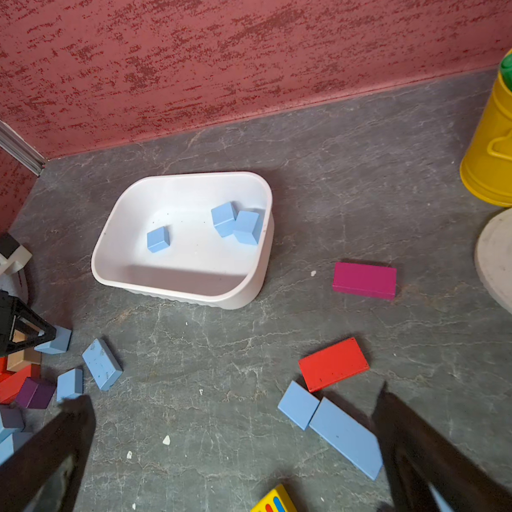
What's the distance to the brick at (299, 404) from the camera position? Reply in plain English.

27.4 centimeters from the camera.

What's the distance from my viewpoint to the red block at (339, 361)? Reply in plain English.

The camera is 27.8 centimeters from the red block at (339, 361).

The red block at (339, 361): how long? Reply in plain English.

I make the red block at (339, 361) about 5.9 centimeters.

